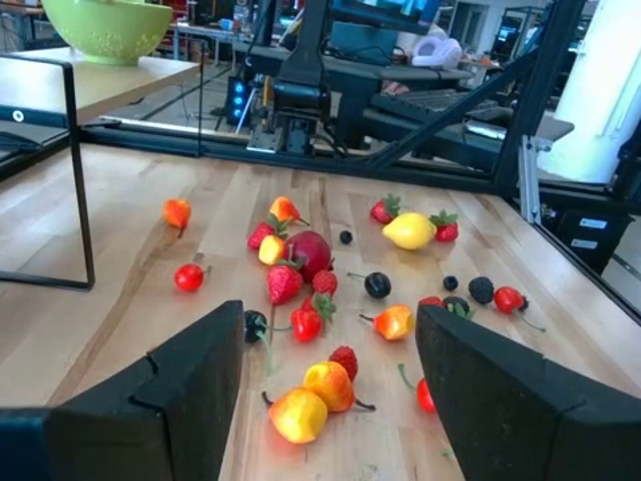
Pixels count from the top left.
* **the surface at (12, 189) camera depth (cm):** 50
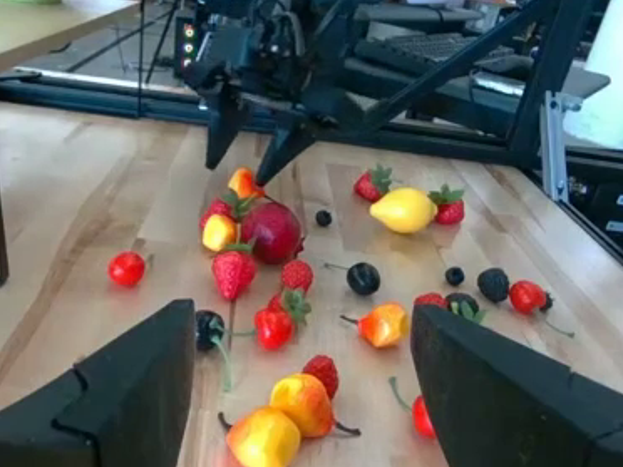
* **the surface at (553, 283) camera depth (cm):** 51
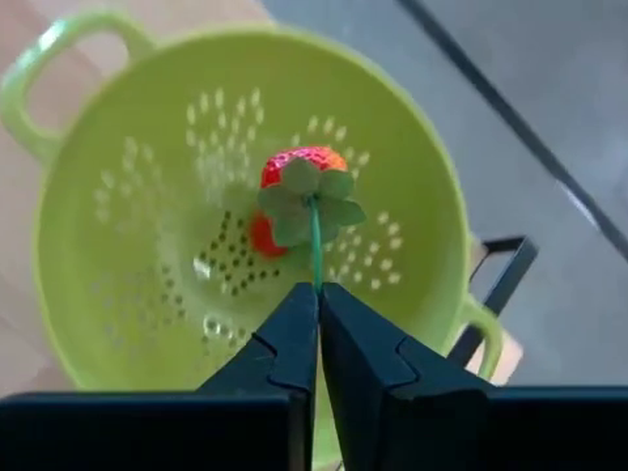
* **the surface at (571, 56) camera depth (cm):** 182
